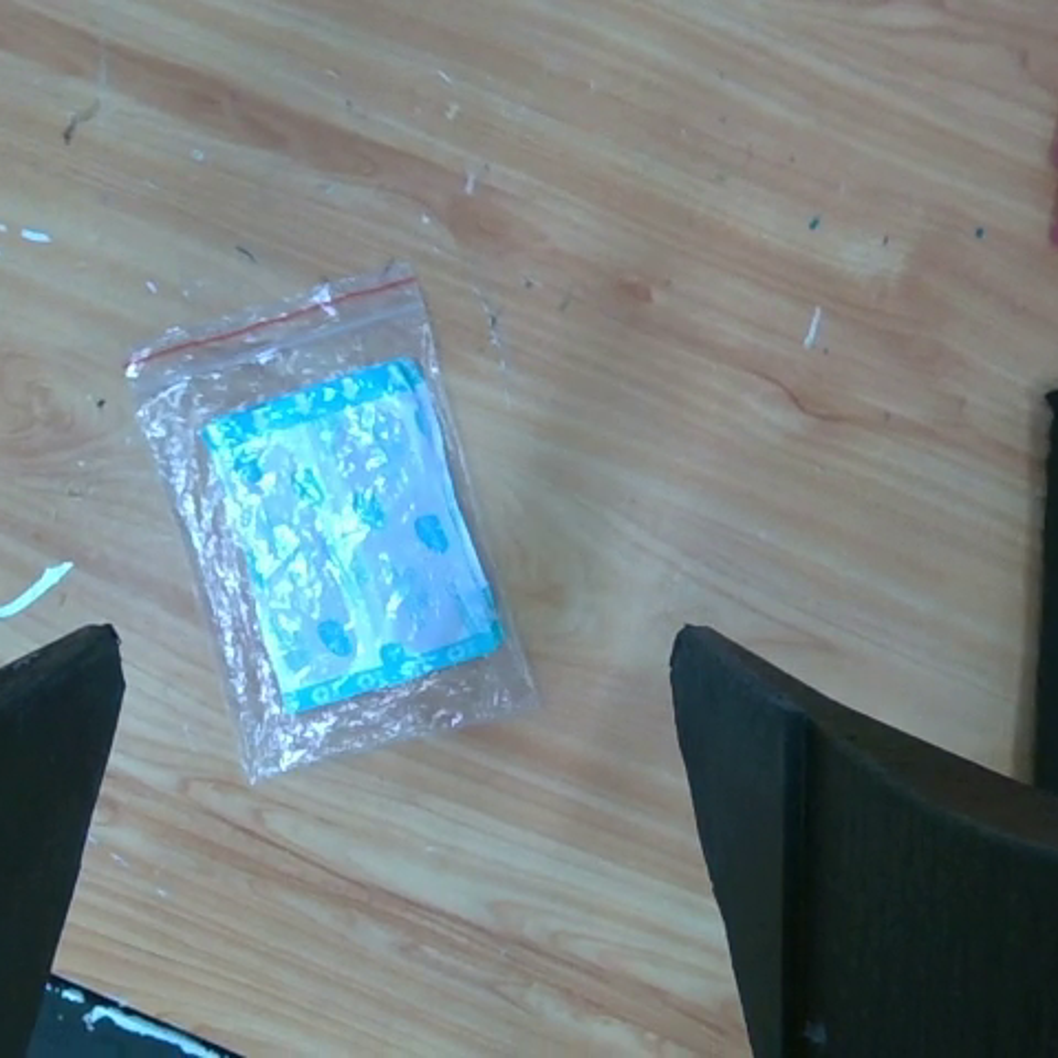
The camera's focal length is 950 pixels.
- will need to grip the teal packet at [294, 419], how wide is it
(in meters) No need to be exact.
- About 0.08 meters across.
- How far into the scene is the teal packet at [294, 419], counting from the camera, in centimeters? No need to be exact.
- 27 centimeters or so.
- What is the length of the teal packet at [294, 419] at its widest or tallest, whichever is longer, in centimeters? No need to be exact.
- I make the teal packet at [294, 419] about 13 centimeters.
